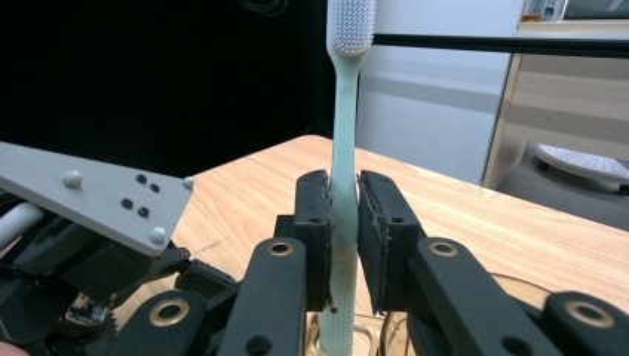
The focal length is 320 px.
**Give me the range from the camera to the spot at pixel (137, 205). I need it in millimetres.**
around 131 mm

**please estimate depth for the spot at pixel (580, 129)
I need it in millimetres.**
around 1152 mm

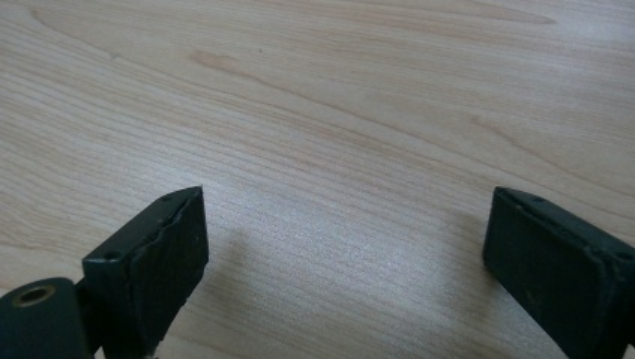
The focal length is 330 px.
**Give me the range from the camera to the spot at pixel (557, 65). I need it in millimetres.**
around 129 mm

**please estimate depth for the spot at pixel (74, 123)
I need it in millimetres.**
around 131 mm

